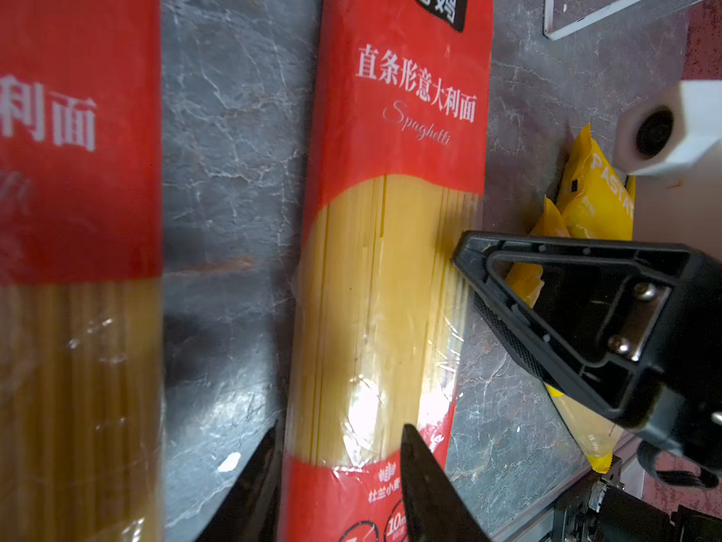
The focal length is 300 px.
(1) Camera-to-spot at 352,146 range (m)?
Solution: Approximately 0.116m
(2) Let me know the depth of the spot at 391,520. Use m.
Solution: Approximately 0.134m
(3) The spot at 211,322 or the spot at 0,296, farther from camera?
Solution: The spot at 211,322
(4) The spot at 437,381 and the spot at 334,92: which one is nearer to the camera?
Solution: The spot at 334,92
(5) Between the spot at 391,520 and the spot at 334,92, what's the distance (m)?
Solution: Approximately 0.168m
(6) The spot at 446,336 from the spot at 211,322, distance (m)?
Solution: Approximately 0.106m
